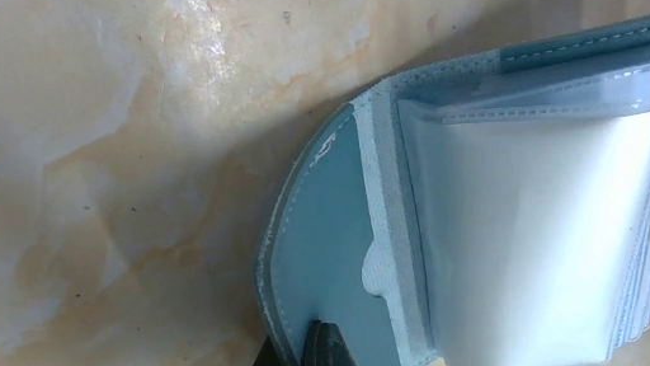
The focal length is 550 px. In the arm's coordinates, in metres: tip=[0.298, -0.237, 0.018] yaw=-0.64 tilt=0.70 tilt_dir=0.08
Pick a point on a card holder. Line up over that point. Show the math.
Card holder: at (331, 233)
Spot straight below the gripper: (294, 325)
Gap right in the picture ≈ 0.006 m
Gap up in the picture ≈ 0.028 m
Picture right, in the arm's axes = (cos(yaw), sin(yaw)) = (cos(-0.64), sin(-0.64)) = (0.802, -0.597)
Picture up, in the arm's axes = (-sin(yaw), cos(yaw)) = (0.597, 0.802)
Move = gap right * picture right + gap up * picture up = 0.006 * (0.802, -0.597) + 0.028 * (0.597, 0.802) = (0.022, 0.019) m
New position = tip + move = (0.298, -0.237) + (0.022, 0.019) = (0.320, -0.218) m
Distance to move = sqrt(0.022^2 + 0.019^2) = 0.029 m
Lined up before the move (within 0.02 m)? 0.029 >= 0.02, so no
